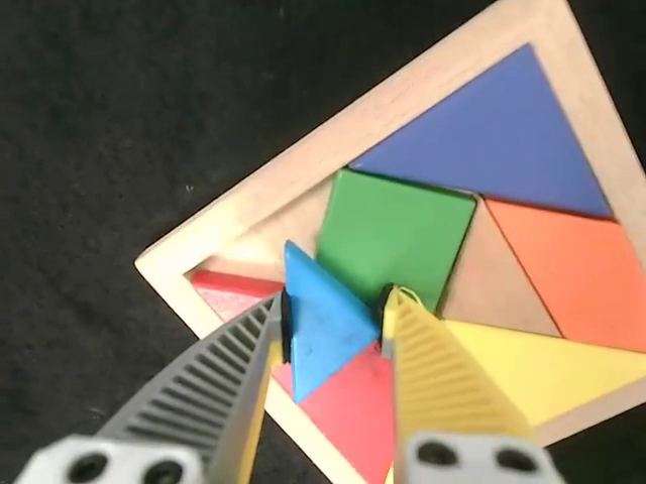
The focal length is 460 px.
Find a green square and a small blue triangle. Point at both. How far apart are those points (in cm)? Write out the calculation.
Green square: pixel (389, 231), depth ≈ 12.0 cm
Small blue triangle: pixel (333, 327), depth ≈ 11.8 cm
Difference across the image ≈ 2.9 cm
Depth difference = 12.0 − 11.8 = 0.2 cm
Total distance = √(difference across the image² + depth difference²) = √(2.9² + 0.2²) = 2.9 cm
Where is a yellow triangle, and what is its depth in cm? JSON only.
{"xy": [550, 375], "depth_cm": 13.5}
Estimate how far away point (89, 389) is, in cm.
14.6
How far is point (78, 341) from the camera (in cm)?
13.9
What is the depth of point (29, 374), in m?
0.144
